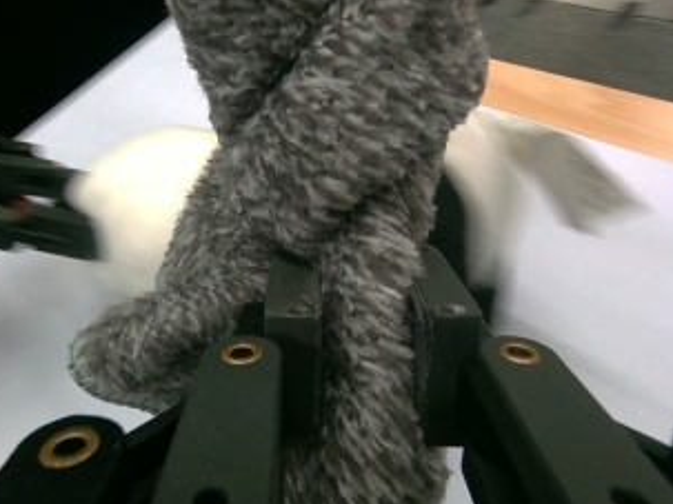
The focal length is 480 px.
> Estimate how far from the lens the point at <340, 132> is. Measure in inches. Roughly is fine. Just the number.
3
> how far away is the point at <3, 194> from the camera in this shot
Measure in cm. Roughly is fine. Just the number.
26
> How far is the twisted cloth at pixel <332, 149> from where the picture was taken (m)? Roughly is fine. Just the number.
0.08
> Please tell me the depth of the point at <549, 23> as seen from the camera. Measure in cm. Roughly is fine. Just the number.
143
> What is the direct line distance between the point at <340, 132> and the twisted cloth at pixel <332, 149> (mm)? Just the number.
3
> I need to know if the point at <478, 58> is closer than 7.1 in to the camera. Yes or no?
Yes.
